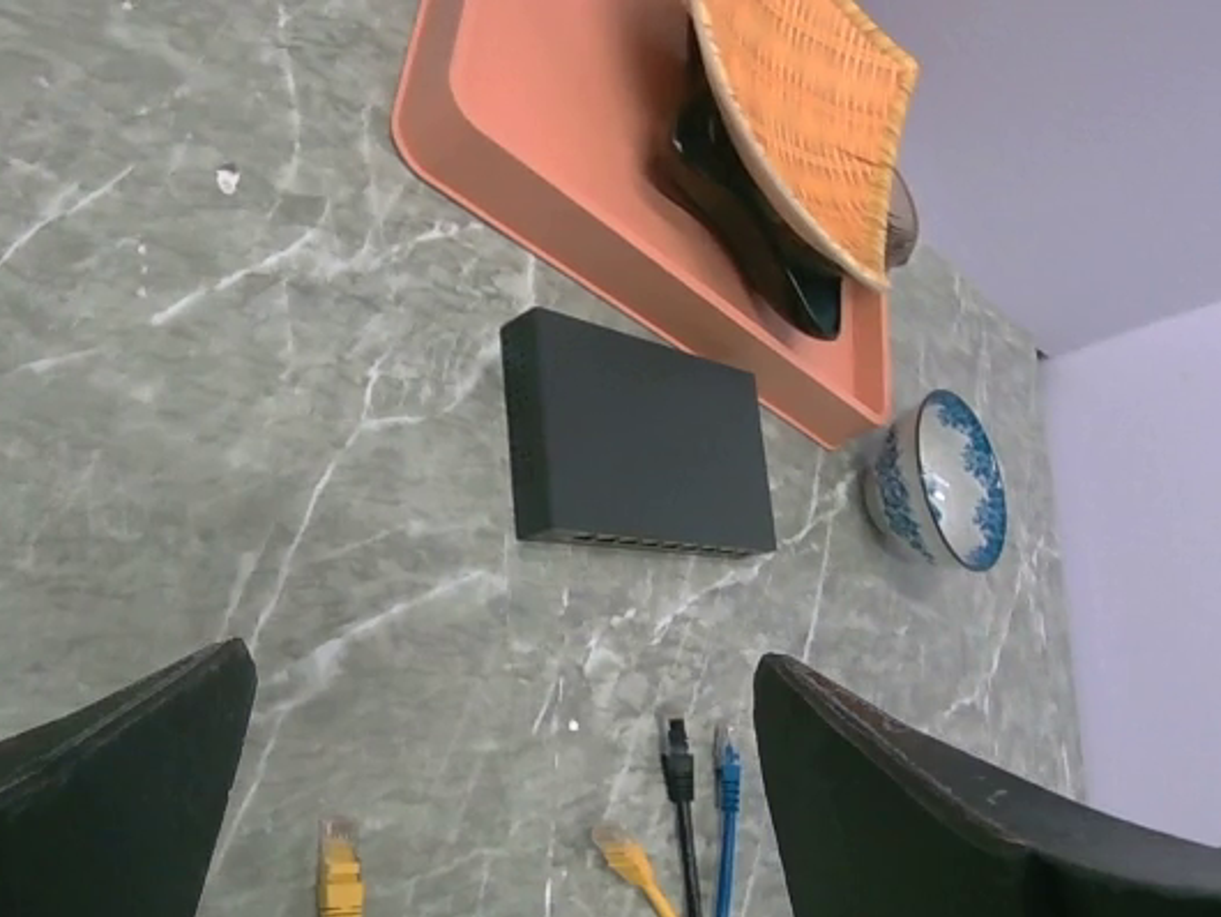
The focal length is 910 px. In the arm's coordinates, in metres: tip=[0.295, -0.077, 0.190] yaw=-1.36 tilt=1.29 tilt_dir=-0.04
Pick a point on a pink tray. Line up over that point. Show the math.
Pink tray: at (533, 104)
Going straight down, the gripper lands at: (140, 744)
Gap right in the image ~ 0.129 m
Gap up in the image ~ 0.313 m
Image right, in the arm's axes = (cos(yaw), sin(yaw)) = (cos(-1.36), sin(-1.36)) = (0.209, -0.978)
Image up, in the arm's axes = (-sin(yaw), cos(yaw)) = (0.978, 0.209)
Move = gap right * image right + gap up * image up = 0.129 * (0.209, -0.978) + 0.313 * (0.978, 0.209) = (0.333, -0.061) m
New position = tip + move = (0.295, -0.077) + (0.333, -0.061) = (0.628, -0.138) m
Length of the move = sqrt(0.333**2 + (-0.061)**2) = 0.339 m
Lined up to begin with (within 0.02 m)? 0.339 >= 0.02, so no
